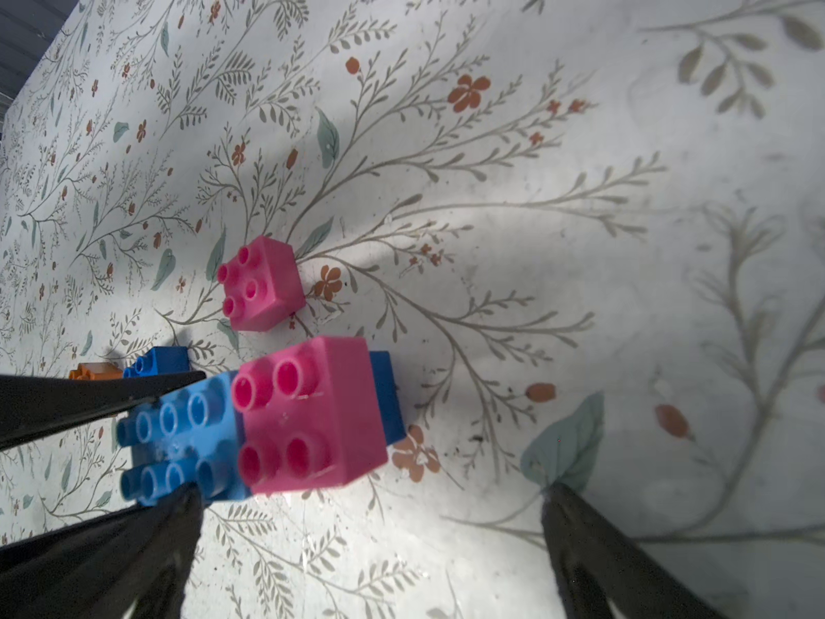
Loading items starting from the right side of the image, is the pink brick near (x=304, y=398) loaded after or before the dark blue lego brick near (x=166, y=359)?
before
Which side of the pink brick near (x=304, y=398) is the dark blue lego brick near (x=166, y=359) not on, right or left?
right
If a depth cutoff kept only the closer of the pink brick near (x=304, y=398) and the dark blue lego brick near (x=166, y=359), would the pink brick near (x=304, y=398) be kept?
yes
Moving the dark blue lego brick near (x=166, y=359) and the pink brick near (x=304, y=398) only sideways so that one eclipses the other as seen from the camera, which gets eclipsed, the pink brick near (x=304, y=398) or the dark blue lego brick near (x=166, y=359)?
the dark blue lego brick
